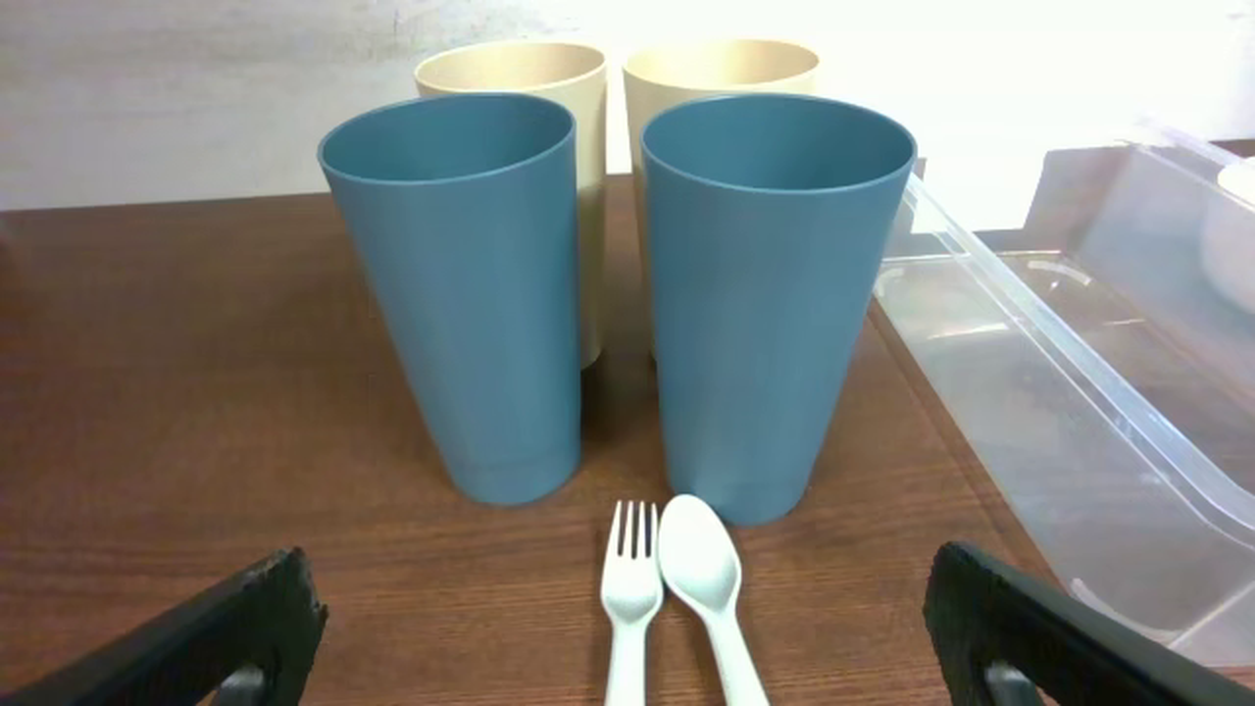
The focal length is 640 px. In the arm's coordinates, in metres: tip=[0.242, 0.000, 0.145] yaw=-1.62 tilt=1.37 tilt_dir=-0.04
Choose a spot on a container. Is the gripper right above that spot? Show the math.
Container: pixel (1004, 293)
Spot straight below the gripper: below the image
Gap right in the image ≈ 0.145 m
Gap up in the image ≈ 0.153 m
Image right, in the arm's axes = (cos(yaw), sin(yaw)) = (cos(-1.62), sin(-1.62)) = (-0.049, -0.999)
Image up, in the arm's axes = (-sin(yaw), cos(yaw)) = (0.999, -0.049)
Move = gap right × image right + gap up × image up = 0.145 × (-0.049, -0.999) + 0.153 × (0.999, -0.049) = (0.146, -0.152) m
Target = tip + move = (0.242, 0.000) + (0.146, -0.152) = (0.388, -0.152) m
Length of the move = √(0.146² + (-0.152)²) = 0.211 m
Lined up (within 0.02 m)? 0.211 ≥ 0.02, so no
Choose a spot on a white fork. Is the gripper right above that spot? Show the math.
White fork: pixel (630, 571)
Spot straight below the gripper: below the image
Gap right in the image ≈ -0.003 m
Gap up in the image ≈ 0.101 m
Image right, in the arm's axes = (cos(yaw), sin(yaw)) = (cos(-1.62), sin(-1.62)) = (-0.049, -0.999)
Image up, in the arm's axes = (-sin(yaw), cos(yaw)) = (0.999, -0.049)
Move = gap right × image right + gap up × image up = -0.003 × (-0.049, -0.999) + 0.101 × (0.999, -0.049) = (0.101, -0.002) m
Target = tip + move = (0.242, 0.000) + (0.101, -0.002) = (0.343, -0.002) m
Length of the move = √(0.101² + (-0.002)²) = 0.101 m
Lined up (within 0.02 m)? 0.101 ≥ 0.02, so no
